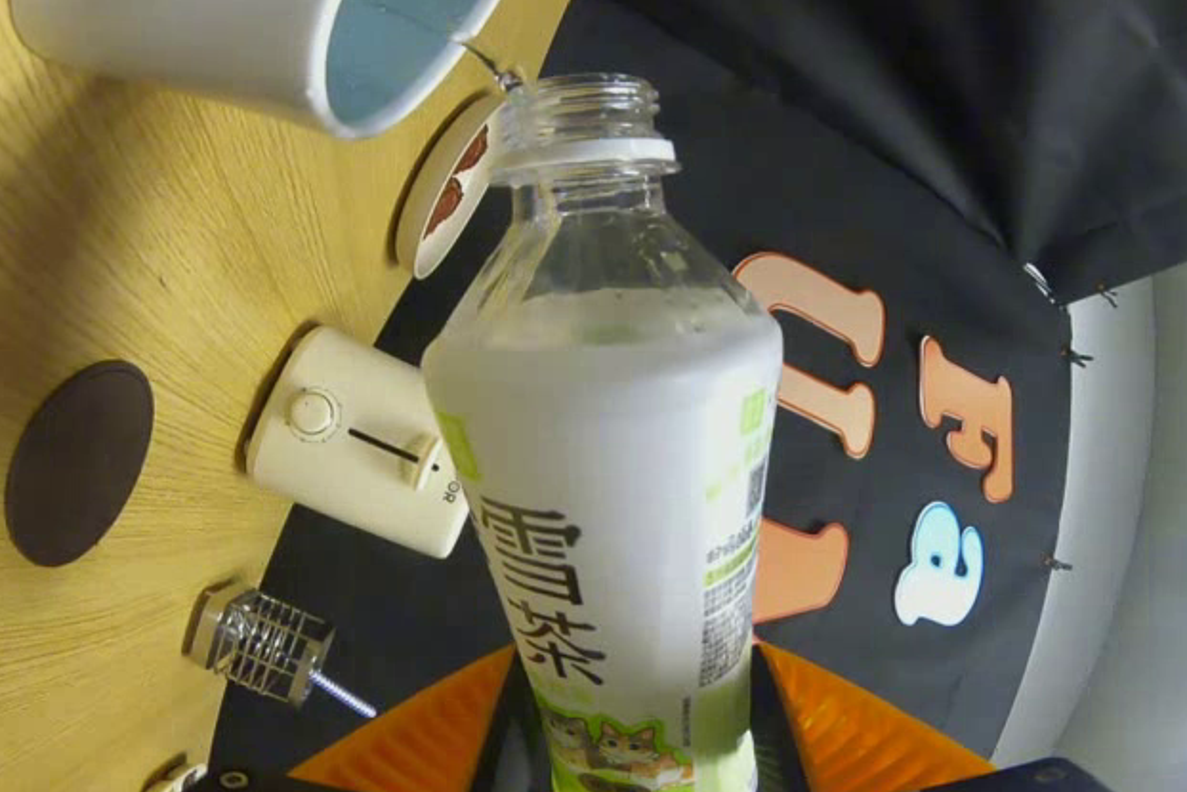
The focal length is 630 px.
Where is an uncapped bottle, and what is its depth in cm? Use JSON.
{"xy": [611, 481], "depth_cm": 8.0}
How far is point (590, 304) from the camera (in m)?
0.081
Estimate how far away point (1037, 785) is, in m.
0.062
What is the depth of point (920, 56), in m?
0.824
